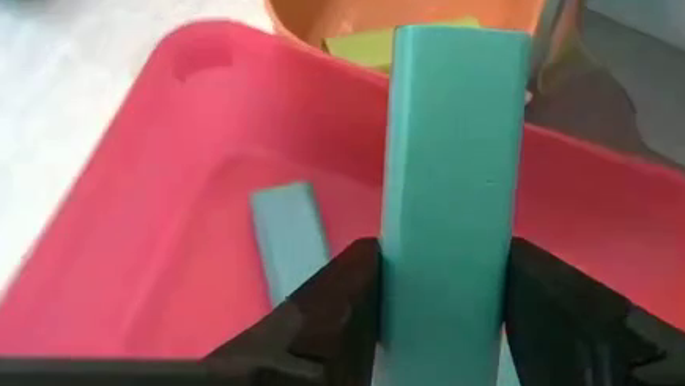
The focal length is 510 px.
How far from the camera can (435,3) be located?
10.25 inches

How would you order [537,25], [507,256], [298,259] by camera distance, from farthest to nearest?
[537,25]
[298,259]
[507,256]

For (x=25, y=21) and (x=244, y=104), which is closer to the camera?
(x=244, y=104)

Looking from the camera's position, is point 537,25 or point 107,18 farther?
point 107,18

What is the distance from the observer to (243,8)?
24.7 cm

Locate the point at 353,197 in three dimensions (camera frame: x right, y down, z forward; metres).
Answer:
(0.005, 0.002, 0.213)

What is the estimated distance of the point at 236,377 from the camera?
38mm

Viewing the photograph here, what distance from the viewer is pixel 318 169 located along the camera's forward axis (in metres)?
0.21

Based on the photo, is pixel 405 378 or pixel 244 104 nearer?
pixel 405 378

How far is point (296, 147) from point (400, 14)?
9.9 centimetres

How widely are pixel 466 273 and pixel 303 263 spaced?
9.8 centimetres

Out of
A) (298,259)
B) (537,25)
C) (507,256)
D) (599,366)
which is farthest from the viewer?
(537,25)

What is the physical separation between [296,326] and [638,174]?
5.47 inches

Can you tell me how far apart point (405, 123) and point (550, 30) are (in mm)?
144

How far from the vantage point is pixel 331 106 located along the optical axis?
178mm

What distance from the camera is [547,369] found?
76 mm

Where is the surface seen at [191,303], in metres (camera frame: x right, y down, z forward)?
(-0.054, 0.040, 0.190)

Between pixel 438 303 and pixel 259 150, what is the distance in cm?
13.7

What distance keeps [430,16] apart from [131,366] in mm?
250

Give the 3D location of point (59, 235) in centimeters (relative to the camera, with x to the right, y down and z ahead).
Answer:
(-7.0, 1.0, 13.1)

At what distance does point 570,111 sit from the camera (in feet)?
0.57

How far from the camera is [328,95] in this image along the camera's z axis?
0.567 ft

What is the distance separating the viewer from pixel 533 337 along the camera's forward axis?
0.266 feet
